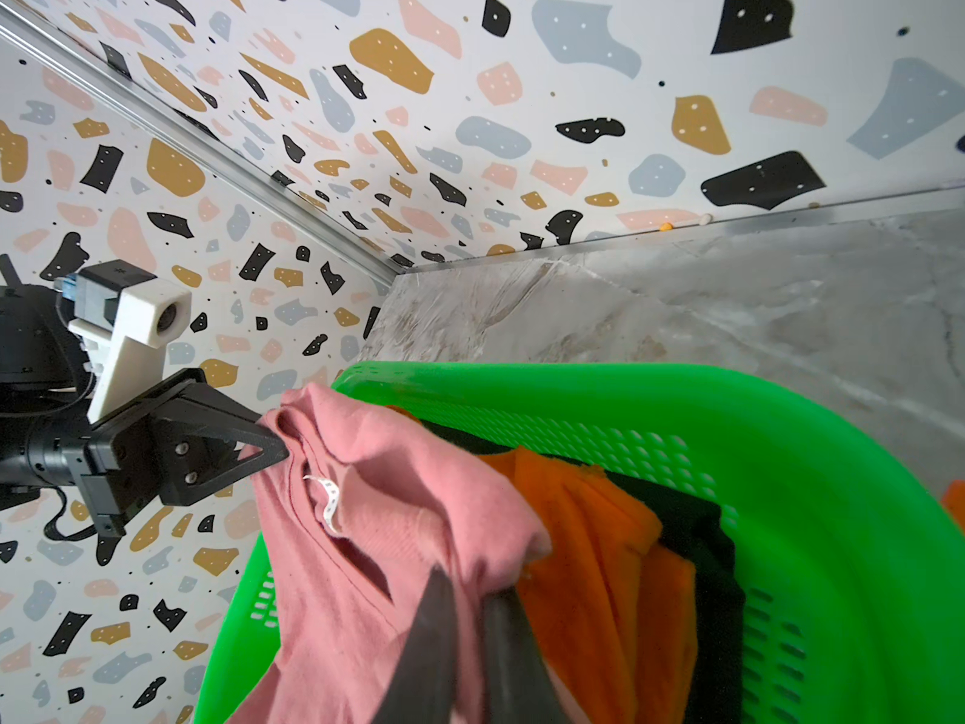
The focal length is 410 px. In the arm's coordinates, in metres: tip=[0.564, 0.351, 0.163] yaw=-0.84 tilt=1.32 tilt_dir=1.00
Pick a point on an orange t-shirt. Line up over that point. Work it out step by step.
Orange t-shirt: at (611, 589)
Where the gripper would land: (670, 647)
Offset right in the image ≈ -0.004 m
Offset up in the image ≈ 0.014 m
Image right, in the arm's axes = (cos(yaw), sin(yaw)) = (cos(-0.84), sin(-0.84)) = (0.667, -0.745)
Image up, in the arm's axes = (-sin(yaw), cos(yaw)) = (0.745, 0.667)
Move = offset right * image right + offset up * image up = -0.004 * (0.667, -0.745) + 0.014 * (0.745, 0.667) = (0.008, 0.012) m
Goal = tip + move = (0.564, 0.351) + (0.008, 0.012) = (0.572, 0.363) m
Distance to move = sqrt(0.008^2 + 0.012^2) = 0.014 m
Lined up to begin with (within 0.02 m)? 0.014 < 0.02, so yes
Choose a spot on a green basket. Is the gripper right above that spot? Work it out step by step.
Green basket: at (748, 442)
Where the gripper would land: (670, 647)
Offset right in the image ≈ 0.058 m
Offset up in the image ≈ 0.031 m
Image right, in the arm's axes = (cos(yaw), sin(yaw)) = (cos(-0.84), sin(-0.84)) = (0.667, -0.745)
Image up, in the arm's axes = (-sin(yaw), cos(yaw)) = (0.745, 0.667)
Move = offset right * image right + offset up * image up = 0.058 * (0.667, -0.745) + 0.031 * (0.745, 0.667) = (0.062, -0.023) m
Goal = tip + move = (0.564, 0.351) + (0.062, -0.023) = (0.626, 0.328) m
Distance to move = sqrt(0.062^2 + (-0.023)^2) = 0.066 m
Lined up (within 0.02 m)? 0.066 >= 0.02, so no
